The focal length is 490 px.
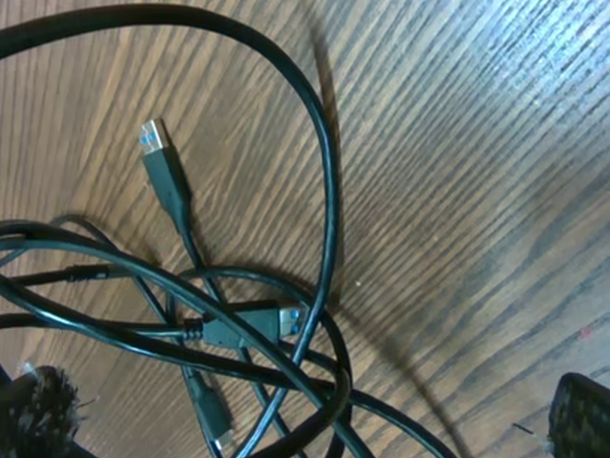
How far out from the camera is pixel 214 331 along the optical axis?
0.717 ft

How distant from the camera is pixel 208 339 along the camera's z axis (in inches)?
8.79

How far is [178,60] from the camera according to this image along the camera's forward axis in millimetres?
189

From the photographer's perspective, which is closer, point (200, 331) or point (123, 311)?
point (200, 331)

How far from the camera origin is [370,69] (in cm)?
14.6

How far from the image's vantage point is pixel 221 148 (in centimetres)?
19.1

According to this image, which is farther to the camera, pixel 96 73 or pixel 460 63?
pixel 96 73

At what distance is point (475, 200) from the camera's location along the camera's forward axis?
0.142m

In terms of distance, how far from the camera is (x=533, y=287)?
0.461 feet

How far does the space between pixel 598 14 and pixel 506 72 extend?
0.078 feet

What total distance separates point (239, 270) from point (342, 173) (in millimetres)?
66

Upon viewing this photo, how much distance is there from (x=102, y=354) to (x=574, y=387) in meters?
0.280

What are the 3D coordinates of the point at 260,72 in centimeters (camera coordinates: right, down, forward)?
(-1.6, -5.5, 16.9)

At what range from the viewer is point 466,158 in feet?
0.456

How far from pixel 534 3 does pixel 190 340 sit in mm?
197

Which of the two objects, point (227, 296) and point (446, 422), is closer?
point (446, 422)

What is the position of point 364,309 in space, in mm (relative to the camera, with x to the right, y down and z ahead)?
(22, 29, 178)
